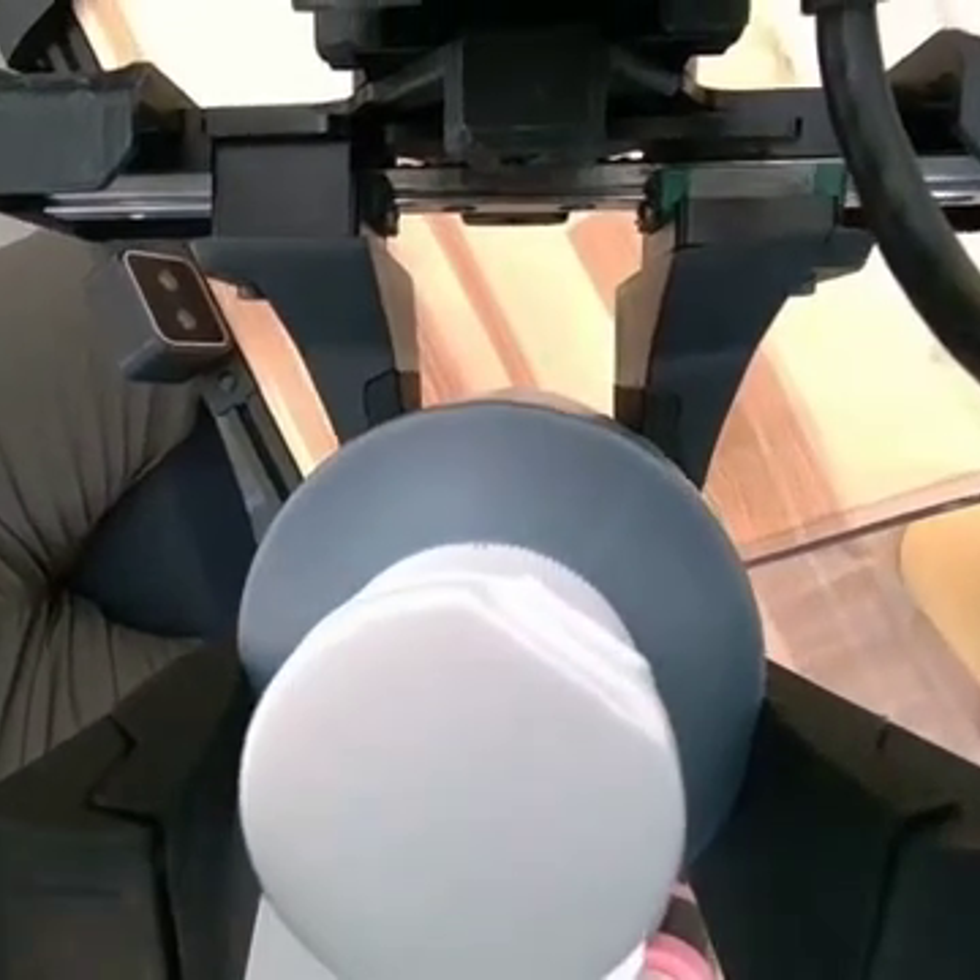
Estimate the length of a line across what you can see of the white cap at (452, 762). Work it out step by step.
Physical size ≈ 3.2 cm
Edges: (243, 762), (676, 762)
Size in pixels = 676 - 243 = 433 px
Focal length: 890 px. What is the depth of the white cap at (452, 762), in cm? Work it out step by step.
Distance from the camera = focal length × physical size / size in pixels = 890 × 3.2 / 433 = 6.6 cm
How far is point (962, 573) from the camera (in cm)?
22.9
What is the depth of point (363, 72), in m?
0.131
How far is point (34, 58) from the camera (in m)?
0.394
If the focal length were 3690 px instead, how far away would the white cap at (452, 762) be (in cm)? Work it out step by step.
Distance from the camera = focal length × physical size / size in pixels = 3690 × 3.2 / 433 = 27.3 cm
